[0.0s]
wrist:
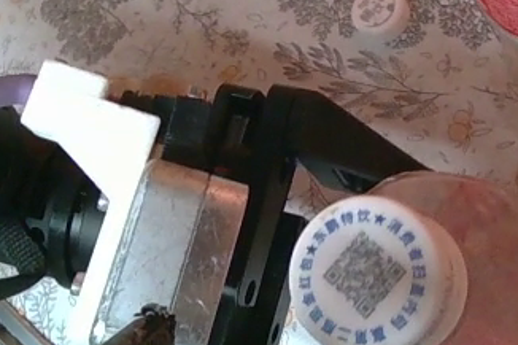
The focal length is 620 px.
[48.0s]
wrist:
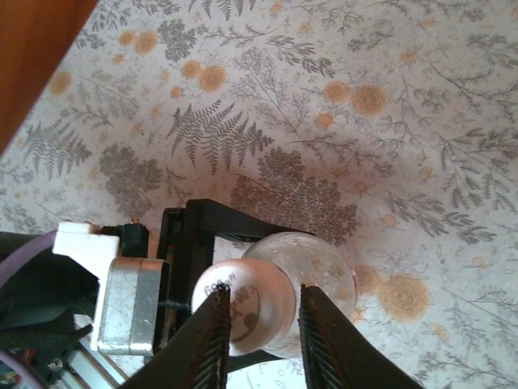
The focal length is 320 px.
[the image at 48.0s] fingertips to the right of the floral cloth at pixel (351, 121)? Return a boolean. false
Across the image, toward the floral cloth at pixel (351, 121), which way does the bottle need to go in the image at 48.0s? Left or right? right
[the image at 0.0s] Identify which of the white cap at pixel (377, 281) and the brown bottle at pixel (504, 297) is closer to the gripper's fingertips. the white cap
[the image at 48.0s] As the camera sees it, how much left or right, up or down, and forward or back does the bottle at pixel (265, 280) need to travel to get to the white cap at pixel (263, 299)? left: 0.1 cm, down: 0.5 cm, back: 0.4 cm
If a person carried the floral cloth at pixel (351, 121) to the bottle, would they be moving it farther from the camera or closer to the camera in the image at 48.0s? closer
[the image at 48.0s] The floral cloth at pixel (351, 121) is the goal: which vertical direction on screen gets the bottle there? up
